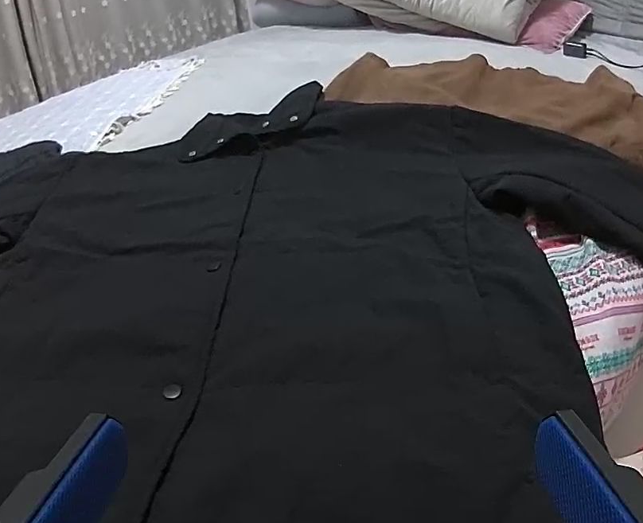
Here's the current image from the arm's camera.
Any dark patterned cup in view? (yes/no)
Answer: No.
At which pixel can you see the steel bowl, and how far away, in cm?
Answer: I don't see a steel bowl.
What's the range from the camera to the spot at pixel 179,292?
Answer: Roughly 42.4 centimeters from the viewpoint.
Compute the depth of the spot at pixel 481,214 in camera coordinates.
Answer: I'd say 48.5 centimeters.
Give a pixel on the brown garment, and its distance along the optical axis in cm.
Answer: 531,98, 69.8 centimeters
